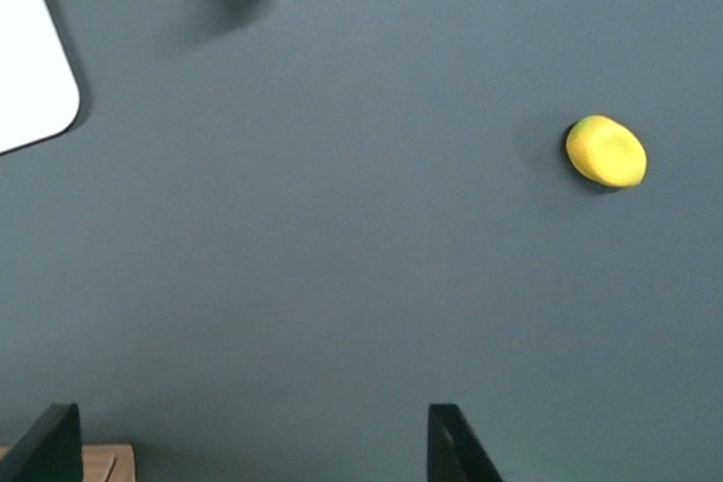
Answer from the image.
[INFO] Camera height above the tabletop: 22.9 inches
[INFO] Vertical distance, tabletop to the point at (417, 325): 0.0 inches
